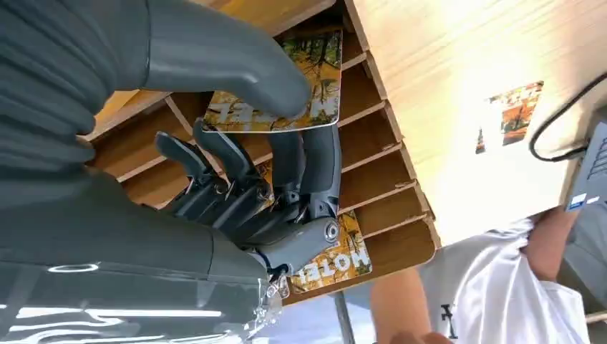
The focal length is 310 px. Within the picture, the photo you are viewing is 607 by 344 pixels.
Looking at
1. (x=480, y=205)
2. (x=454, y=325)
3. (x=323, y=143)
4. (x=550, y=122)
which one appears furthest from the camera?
(x=454, y=325)

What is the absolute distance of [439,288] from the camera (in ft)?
2.37

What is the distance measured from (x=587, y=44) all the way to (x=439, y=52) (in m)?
0.13

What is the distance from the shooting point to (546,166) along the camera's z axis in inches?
15.16

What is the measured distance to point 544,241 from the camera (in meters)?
0.72

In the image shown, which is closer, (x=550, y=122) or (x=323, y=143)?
(x=323, y=143)

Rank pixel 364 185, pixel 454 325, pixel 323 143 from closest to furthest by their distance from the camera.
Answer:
1. pixel 323 143
2. pixel 364 185
3. pixel 454 325

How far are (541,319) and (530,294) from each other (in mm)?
48

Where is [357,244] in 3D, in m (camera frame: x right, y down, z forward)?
(0.038, 0.050, 0.221)

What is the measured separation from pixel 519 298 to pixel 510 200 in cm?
33.9

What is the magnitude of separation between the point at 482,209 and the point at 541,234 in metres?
0.42

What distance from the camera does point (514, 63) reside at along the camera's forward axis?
25.5 cm

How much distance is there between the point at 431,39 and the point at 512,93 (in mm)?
113

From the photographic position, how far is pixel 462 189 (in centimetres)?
39.9

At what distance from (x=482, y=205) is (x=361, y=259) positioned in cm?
30.8

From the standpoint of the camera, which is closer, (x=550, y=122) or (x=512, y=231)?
(x=550, y=122)

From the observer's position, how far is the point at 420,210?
20.6cm

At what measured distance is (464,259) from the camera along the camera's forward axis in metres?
0.73

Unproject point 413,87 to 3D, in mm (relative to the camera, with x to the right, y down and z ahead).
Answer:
(92, -74, 262)

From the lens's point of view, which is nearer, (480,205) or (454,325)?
(480,205)

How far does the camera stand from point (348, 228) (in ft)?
0.74

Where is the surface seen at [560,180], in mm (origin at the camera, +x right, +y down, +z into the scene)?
(350, 9, 418)

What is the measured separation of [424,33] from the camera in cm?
22.4
